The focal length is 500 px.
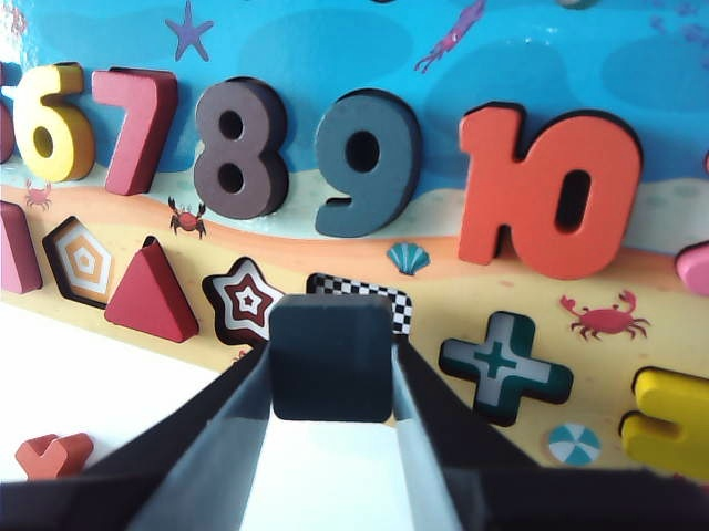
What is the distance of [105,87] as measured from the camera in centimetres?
15.8

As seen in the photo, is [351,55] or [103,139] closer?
[351,55]

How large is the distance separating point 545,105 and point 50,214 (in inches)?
7.15

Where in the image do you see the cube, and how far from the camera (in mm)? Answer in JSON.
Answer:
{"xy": [330, 356], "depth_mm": 113}

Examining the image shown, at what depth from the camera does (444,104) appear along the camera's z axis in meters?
0.129

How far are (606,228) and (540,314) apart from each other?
0.030 metres

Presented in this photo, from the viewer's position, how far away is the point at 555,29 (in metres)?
0.116

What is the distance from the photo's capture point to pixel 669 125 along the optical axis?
0.370ft

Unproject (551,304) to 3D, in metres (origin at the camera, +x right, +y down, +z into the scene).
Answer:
(0.051, 0.011, 0.134)

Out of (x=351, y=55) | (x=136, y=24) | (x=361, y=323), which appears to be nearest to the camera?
(x=361, y=323)

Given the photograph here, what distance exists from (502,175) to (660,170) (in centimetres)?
3.5

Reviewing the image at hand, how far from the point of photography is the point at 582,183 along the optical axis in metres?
0.120

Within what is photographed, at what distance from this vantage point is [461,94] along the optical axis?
0.417ft

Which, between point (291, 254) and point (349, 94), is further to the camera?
point (291, 254)

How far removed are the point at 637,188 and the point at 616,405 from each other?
2.31 inches

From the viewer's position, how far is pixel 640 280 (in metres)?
0.124

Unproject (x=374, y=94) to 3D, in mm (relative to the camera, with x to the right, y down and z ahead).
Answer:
(4, -45, 135)

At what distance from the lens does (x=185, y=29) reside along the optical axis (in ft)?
0.494
